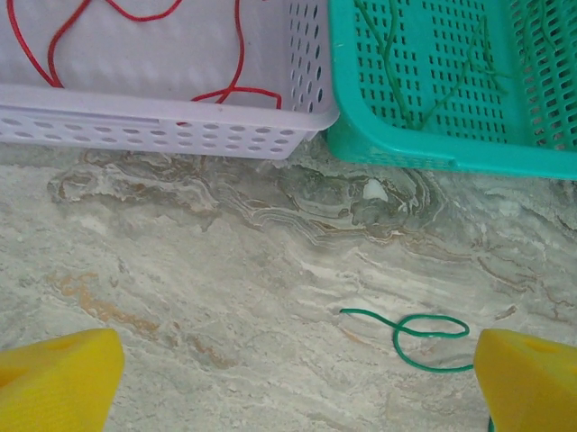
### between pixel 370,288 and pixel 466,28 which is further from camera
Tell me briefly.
I think pixel 466,28.

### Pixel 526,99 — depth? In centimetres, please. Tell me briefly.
Approximately 32.8 cm.

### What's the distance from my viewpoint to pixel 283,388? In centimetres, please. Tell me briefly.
About 23.0 cm.

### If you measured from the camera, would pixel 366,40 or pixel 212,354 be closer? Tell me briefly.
That's pixel 212,354.

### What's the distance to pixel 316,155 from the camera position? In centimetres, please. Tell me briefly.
It's about 27.4 cm away.

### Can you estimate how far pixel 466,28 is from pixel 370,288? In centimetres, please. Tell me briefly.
Just about 27.8 cm.

